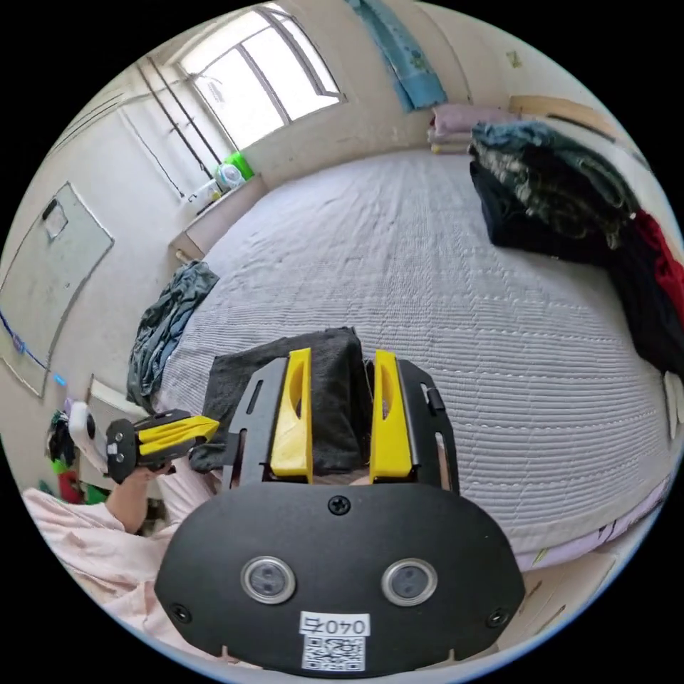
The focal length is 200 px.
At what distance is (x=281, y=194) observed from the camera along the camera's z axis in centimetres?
137.0

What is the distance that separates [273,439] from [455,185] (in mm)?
961

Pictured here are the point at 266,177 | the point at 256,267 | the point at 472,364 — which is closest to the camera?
the point at 472,364

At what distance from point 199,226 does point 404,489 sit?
6.601ft

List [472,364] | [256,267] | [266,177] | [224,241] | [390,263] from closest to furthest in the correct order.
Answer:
1. [472,364]
2. [390,263]
3. [256,267]
4. [224,241]
5. [266,177]

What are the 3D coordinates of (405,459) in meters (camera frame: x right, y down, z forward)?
(0.022, 0.039, 0.061)

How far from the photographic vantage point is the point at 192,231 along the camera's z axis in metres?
1.196

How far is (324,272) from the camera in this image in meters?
0.496

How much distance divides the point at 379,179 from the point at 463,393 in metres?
1.103

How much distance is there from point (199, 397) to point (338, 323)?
414 millimetres

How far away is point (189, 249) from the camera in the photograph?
1.309 metres

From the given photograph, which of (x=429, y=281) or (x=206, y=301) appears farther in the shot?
(x=206, y=301)

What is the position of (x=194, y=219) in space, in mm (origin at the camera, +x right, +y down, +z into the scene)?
(-1265, -1097, 1211)

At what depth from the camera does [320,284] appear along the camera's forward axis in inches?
18.57

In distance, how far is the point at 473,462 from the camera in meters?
0.186

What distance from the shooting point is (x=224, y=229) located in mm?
1436

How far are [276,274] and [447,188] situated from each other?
72.3 centimetres

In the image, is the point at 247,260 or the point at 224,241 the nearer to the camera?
the point at 247,260

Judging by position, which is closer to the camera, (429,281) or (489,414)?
(489,414)

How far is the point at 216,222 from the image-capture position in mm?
1357

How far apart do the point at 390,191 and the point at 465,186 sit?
1.039 ft

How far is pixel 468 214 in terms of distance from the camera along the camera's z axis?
1.423 feet

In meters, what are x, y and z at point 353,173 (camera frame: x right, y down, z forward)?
(0.079, -1.190, 1.052)
